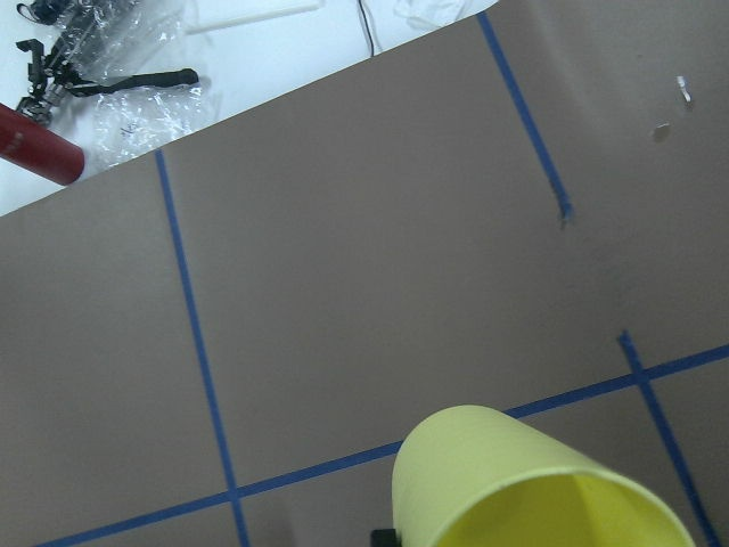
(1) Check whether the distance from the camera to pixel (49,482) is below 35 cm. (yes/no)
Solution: no
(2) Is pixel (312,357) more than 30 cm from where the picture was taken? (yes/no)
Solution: yes
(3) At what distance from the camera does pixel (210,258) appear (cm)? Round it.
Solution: 58 cm
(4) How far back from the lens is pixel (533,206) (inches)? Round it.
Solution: 20 in
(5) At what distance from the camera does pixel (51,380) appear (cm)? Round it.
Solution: 60 cm
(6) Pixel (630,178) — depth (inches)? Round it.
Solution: 19 in
